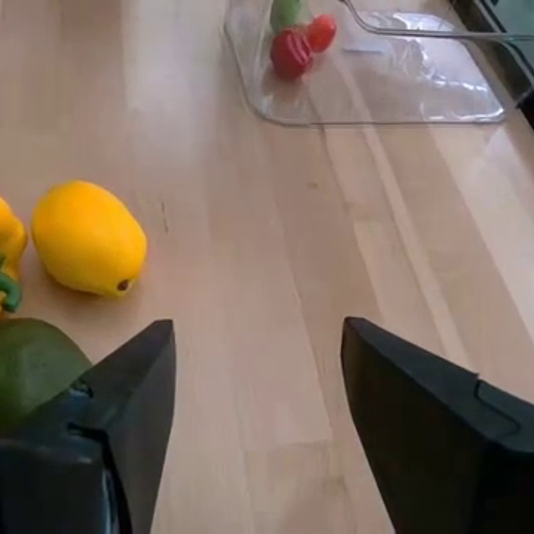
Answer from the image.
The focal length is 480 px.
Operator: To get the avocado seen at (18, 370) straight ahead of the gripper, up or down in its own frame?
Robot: Down
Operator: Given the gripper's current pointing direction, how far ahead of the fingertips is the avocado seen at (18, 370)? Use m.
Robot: Roughly 0.069 m
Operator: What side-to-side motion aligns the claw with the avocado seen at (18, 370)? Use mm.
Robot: 86 mm to the left
